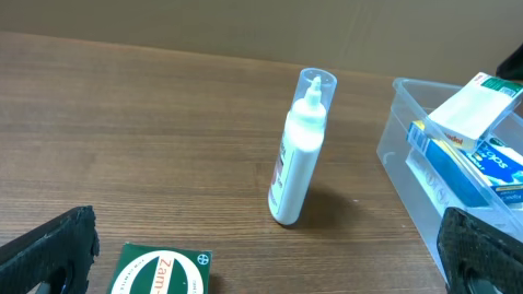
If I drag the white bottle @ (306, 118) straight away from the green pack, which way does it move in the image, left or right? right
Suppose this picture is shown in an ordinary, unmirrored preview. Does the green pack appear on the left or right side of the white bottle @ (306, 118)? left
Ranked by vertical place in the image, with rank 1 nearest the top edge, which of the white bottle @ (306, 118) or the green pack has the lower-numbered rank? the white bottle
